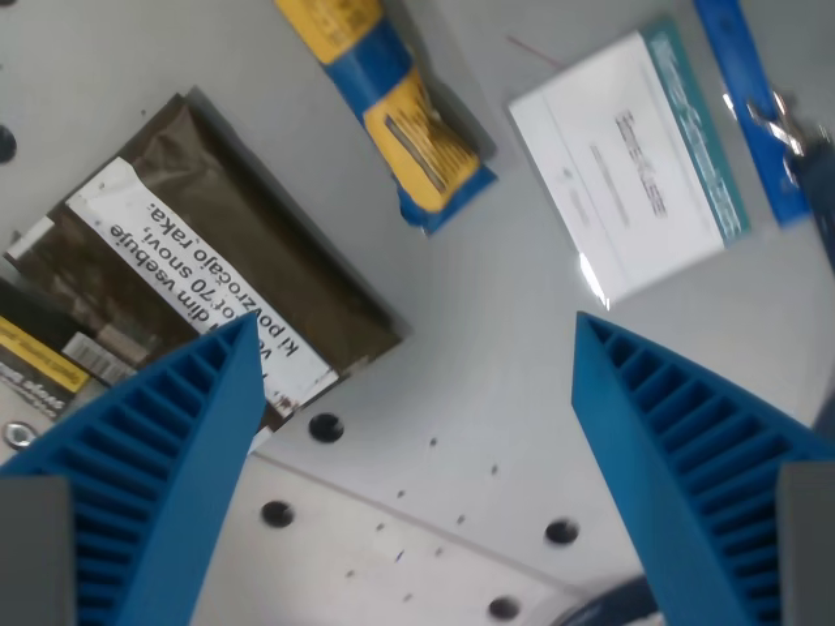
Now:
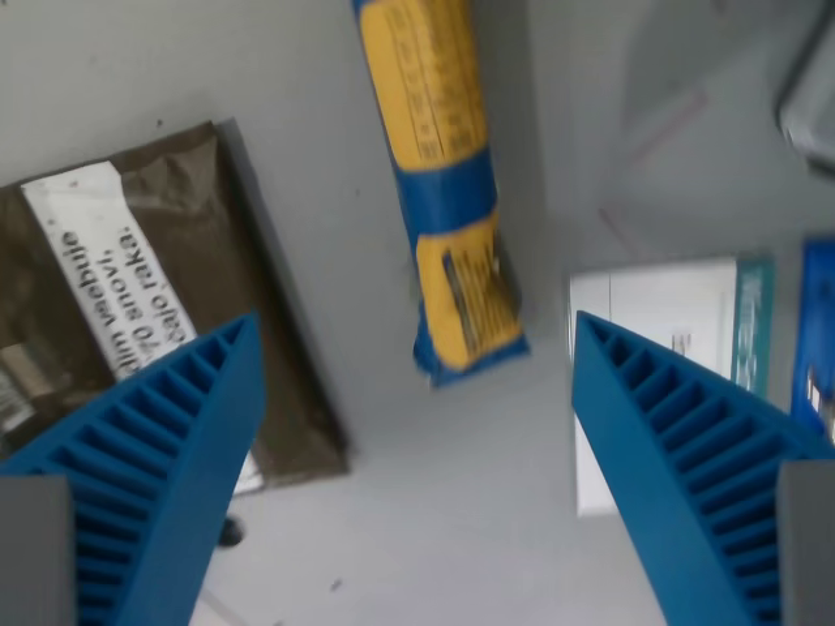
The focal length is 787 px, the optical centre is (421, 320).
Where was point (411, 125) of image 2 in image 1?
[315, 24]
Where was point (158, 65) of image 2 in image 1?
[123, 67]
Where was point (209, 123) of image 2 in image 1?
[177, 95]
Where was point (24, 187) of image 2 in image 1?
[68, 202]
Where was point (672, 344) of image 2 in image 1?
[618, 125]
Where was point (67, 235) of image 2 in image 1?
[113, 229]
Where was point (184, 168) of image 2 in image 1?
[173, 139]
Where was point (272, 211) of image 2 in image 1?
[253, 148]
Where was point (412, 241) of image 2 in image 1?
[361, 121]
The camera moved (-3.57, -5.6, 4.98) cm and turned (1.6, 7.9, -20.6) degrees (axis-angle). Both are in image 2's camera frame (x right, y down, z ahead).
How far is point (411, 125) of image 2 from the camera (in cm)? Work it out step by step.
In image 1: (315, 24)
Lens distortion: small
With the camera's turn undone = (315, 24) rotated by (-1.6, -7.9, 20.6) degrees = (315, 5)
Parallax in y = 5 - 125 = -120 px
Pixels from centre = 5 - 320 = -315 px
Depth = (focal length * move down - pixels from centre * move ahead) / parallax = (787 * (-5.6) - (-315) * 4.98) / (-120) = (-4407.2 - (-1568.7)) / (-120) = -2838.5 / (-120) = 23.7 cm
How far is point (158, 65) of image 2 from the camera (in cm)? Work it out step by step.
In image 1: (123, 67)
Lens distortion: small
With the camera's turn undone = (123, 67) rotated by (-1.6, -7.9, 20.6) degrees = (110, -35)
Parallax in y = -35 - 65 = -100 px
Pixels from centre = -35 - 320 = -355 px
Depth = (focal length * move down - pixels from centre * move ahead) / parallax = (787 * (-5.6) - (-355) * 4.98) / (-100) = (-4407.2 - (-1767.9)) / (-100) = -2639.3 / (-100) = 26.4 cm
